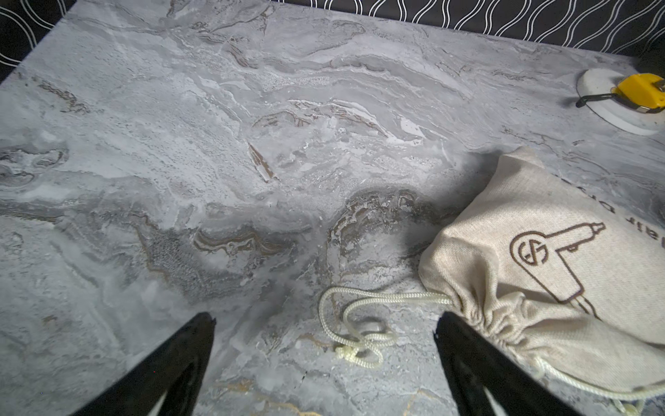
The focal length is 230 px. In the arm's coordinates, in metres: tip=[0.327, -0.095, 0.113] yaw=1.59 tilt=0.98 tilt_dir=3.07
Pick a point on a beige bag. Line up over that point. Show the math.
Beige bag: at (546, 265)
Where the gripper would land: (310, 331)
Error right in the image: about 0.180 m
Error up in the image: about 0.043 m
Image right, in the arm's axes = (cos(yaw), sin(yaw)) = (cos(1.59), sin(1.59)) = (-0.019, 1.000)
Image up, in the arm's axes = (-sin(yaw), cos(yaw)) = (-1.000, -0.019)
Move = error right * image right + error up * image up = 0.180 * (-0.019, 1.000) + 0.043 * (-1.000, -0.019) = (-0.046, 0.179) m
New position = tip + move = (0.327, -0.095) + (-0.046, 0.179) = (0.281, 0.084) m
Length of the move = sqrt((-0.046)^2 + 0.179^2) = 0.185 m
Already lined up (within 0.02 m)? 0.185 >= 0.02, so no
